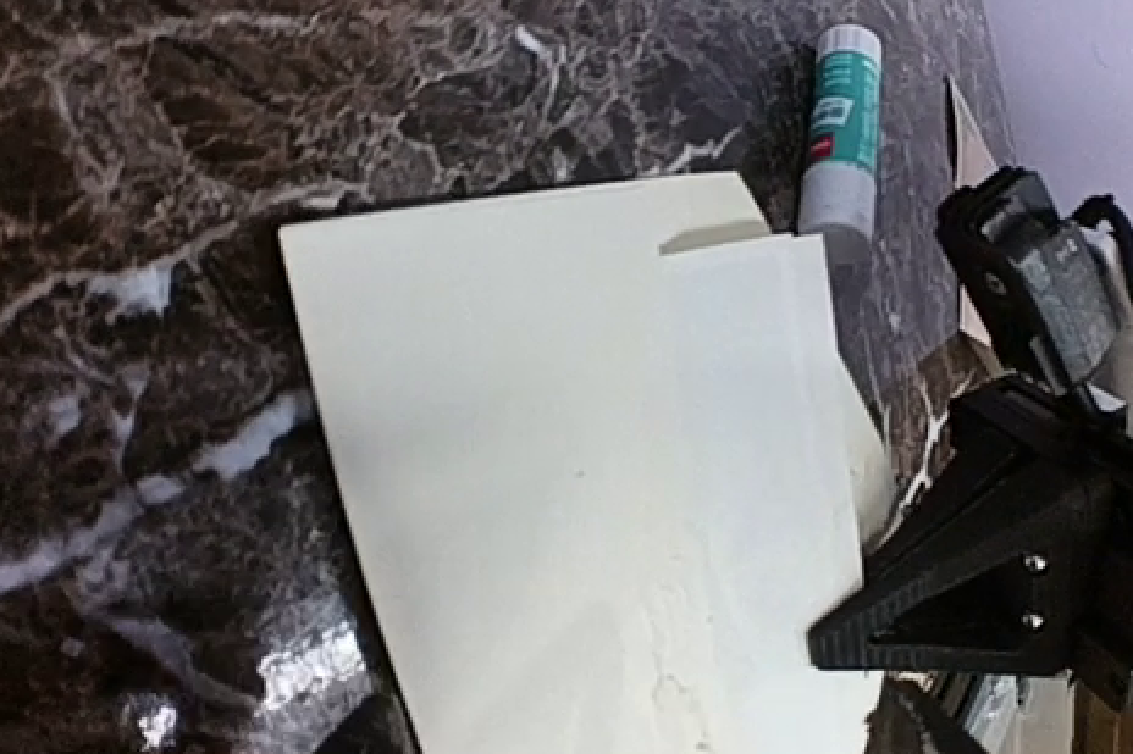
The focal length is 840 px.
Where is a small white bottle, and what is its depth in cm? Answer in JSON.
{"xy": [836, 208], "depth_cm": 24.3}
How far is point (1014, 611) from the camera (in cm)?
20.7
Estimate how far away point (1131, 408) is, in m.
0.195
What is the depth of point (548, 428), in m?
0.151
